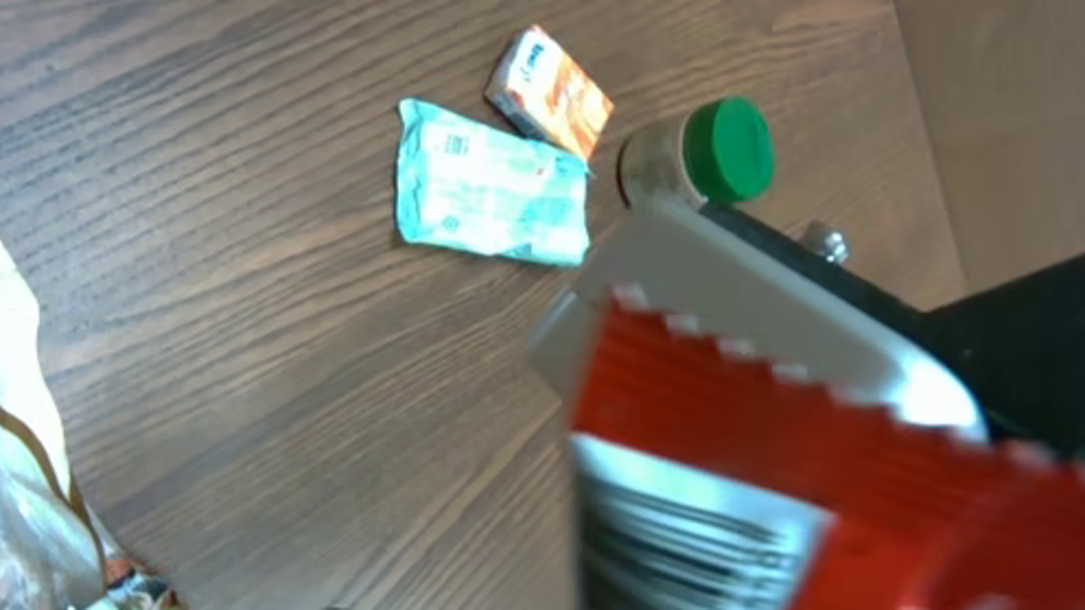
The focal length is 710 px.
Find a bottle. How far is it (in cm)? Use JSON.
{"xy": [698, 156], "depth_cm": 44.8}
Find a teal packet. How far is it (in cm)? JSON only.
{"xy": [491, 186], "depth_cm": 41.0}
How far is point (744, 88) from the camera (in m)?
0.598
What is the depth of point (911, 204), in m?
0.780
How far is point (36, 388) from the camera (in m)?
0.286
